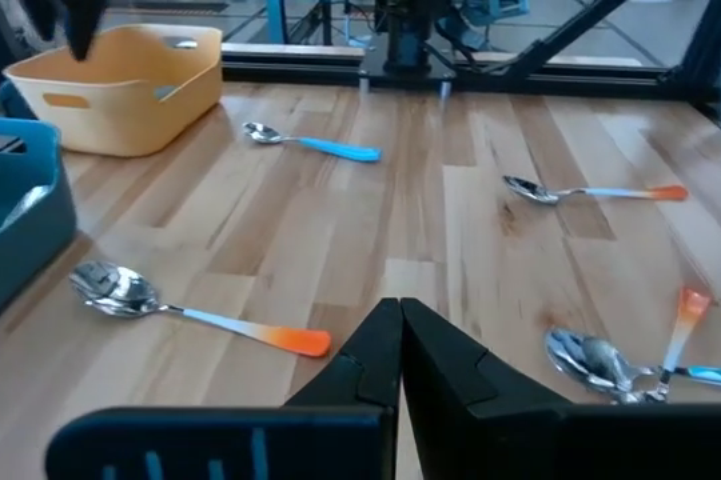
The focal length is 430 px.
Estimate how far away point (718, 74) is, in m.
0.514
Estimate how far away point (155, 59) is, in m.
0.543
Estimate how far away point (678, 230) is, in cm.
34.3
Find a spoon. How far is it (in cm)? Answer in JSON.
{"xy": [114, 288], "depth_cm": 26.8}
